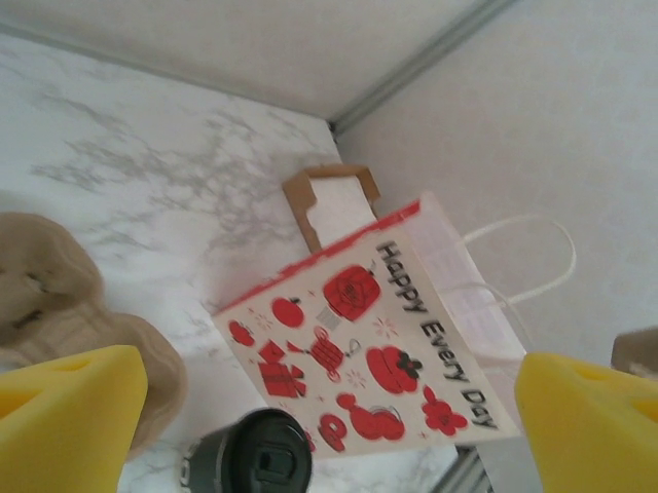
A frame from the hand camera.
Input: Suppose the takeout coffee is slid to the left in the camera's view while the gripper stays still. Relative to the gripper, is the takeout coffee moving away from it or toward it?
Output: away from it
Input: Relative to the takeout coffee, is a leftward gripper move in the camera view a move away from or toward it?
Output: toward
